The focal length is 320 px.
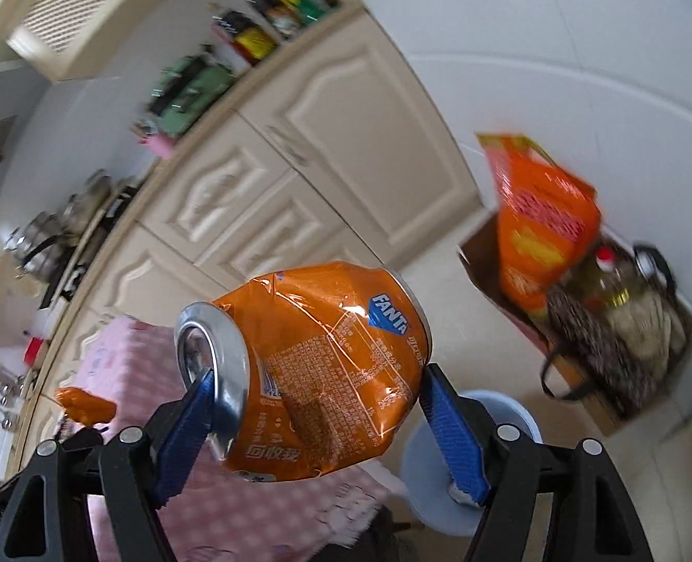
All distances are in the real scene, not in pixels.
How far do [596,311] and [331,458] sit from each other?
539 mm

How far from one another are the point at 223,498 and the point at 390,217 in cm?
85.6

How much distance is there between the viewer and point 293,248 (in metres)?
0.926

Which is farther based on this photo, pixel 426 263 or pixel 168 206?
pixel 426 263

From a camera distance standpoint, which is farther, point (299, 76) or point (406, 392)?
point (299, 76)

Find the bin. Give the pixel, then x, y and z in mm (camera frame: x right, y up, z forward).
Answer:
(422, 485), at (147, -369, 487)

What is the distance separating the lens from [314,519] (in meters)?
0.257

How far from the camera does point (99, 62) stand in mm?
725

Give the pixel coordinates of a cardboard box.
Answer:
(599, 413)

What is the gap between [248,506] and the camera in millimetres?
242

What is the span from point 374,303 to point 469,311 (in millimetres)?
838

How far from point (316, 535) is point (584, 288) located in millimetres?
548

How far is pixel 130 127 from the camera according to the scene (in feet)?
3.248

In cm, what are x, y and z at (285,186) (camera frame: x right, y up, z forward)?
(-15.6, 24.8, 80.6)

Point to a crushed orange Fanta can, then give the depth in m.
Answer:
(318, 371), 0.107 m

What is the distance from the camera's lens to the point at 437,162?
878 mm

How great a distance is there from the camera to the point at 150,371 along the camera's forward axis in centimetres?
28.7

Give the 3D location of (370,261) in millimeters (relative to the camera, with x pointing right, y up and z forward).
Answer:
(80, 64, 1033)

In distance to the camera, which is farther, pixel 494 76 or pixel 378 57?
pixel 378 57

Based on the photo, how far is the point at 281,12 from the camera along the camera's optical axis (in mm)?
608
